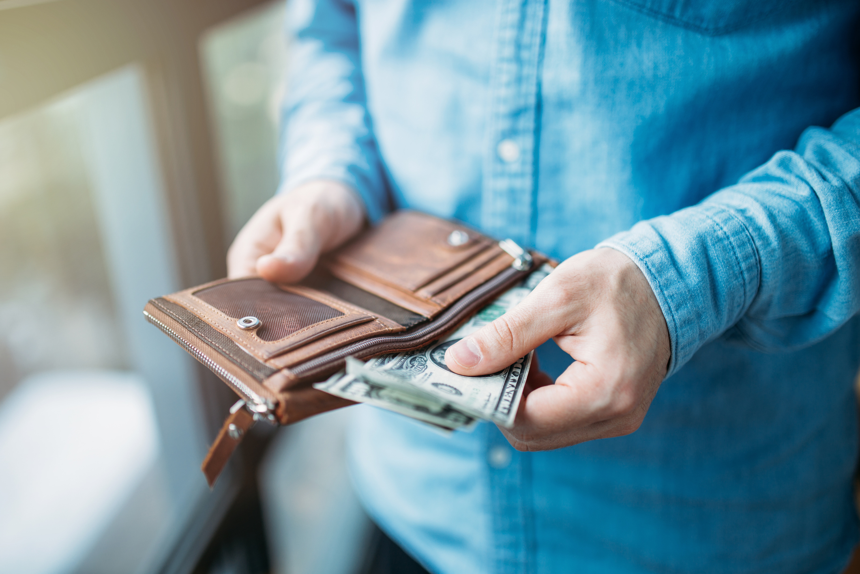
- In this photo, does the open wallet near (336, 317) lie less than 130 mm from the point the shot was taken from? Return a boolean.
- False
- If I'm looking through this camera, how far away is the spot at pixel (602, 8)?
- 308 mm
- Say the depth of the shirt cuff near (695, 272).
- 278 mm
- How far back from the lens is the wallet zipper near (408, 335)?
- 309 mm
